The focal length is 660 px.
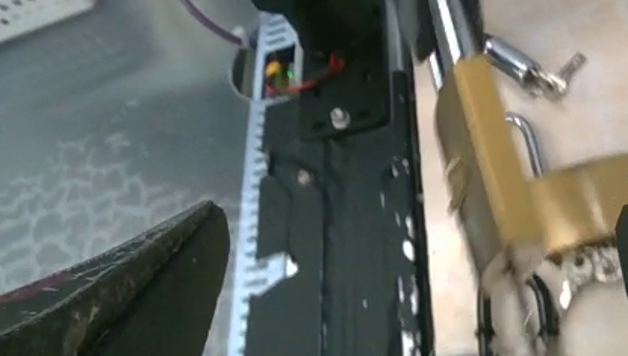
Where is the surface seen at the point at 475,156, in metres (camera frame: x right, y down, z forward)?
(0.036, -0.005, 0.140)

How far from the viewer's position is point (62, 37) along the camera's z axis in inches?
28.12

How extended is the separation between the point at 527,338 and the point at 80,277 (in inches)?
11.66

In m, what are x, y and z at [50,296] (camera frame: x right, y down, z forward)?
(-0.035, 0.016, 0.100)

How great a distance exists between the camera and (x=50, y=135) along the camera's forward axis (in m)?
0.637

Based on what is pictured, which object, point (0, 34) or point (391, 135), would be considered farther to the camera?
point (0, 34)

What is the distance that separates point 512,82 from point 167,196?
0.274 meters

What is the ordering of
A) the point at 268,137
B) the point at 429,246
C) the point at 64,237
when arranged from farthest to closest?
1. the point at 64,237
2. the point at 268,137
3. the point at 429,246

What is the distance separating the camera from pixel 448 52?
0.157 m

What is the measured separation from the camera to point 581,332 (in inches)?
13.36

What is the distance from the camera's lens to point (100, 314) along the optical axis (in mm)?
101

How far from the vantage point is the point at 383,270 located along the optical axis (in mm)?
415

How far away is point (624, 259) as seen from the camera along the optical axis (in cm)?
13.7

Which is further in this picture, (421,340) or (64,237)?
(64,237)

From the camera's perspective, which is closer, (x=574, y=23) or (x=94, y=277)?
(x=94, y=277)

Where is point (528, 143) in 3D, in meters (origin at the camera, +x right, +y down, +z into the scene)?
(0.137, -0.022, 0.401)

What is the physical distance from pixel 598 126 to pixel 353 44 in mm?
200

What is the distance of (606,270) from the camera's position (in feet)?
1.112

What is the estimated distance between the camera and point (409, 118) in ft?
1.531

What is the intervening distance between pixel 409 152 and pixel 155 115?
0.241m

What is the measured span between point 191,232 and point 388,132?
1.115 feet

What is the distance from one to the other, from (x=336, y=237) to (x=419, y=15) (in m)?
0.283

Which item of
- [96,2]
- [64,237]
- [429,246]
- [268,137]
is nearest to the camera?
[429,246]
